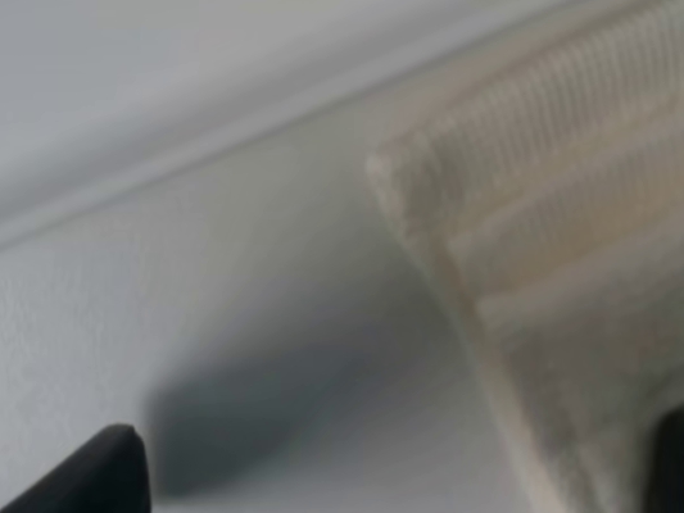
Along the viewing direction, how far away is the point at 476,307, in m?
Estimated at 0.114 metres.
Depth reading at the point at 345,290, in m?
I'd say 0.118 metres.
Identify whichever of the point at 53,31 and the point at 62,493 lies farther from the camera.
The point at 53,31 is further.
Distance of the point at 209,468 from the lens, in m?
Its depth is about 0.125 metres.
Quick one: depth of the point at 485,237, in m?
Close to 0.111 metres.
Camera-to-point at 128,253 range, in m?
0.117 metres, roughly.
